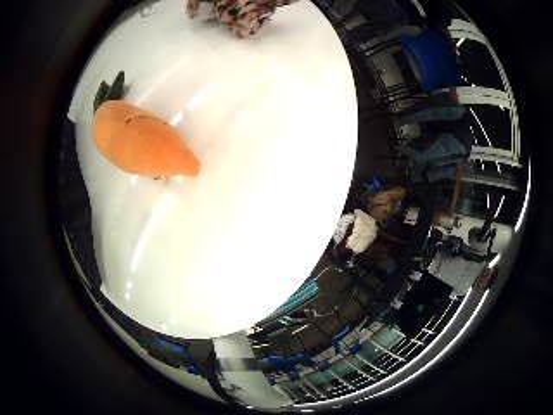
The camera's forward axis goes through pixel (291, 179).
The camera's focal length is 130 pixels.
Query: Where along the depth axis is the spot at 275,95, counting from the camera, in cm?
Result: 14.1
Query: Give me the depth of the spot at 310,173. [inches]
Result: 6.8
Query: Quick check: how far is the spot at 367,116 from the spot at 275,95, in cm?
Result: 151.7
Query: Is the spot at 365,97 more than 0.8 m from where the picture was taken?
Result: Yes.
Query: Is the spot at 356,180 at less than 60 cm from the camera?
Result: No.
